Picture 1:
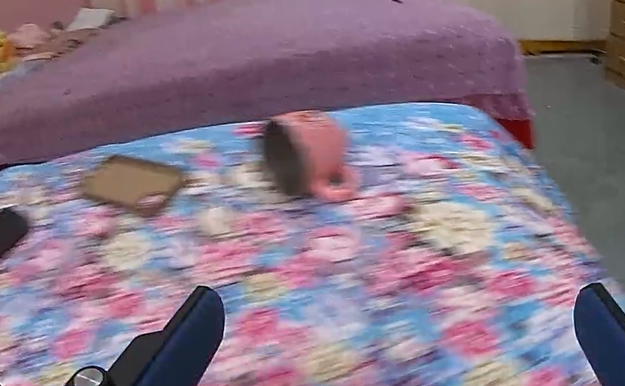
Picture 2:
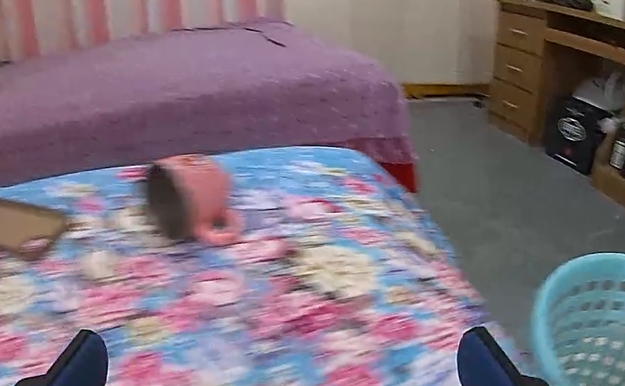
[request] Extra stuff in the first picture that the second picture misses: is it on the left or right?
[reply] Left.
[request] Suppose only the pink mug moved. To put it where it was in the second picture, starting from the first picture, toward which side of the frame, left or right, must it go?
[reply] Left.
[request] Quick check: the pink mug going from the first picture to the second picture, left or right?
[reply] Left.
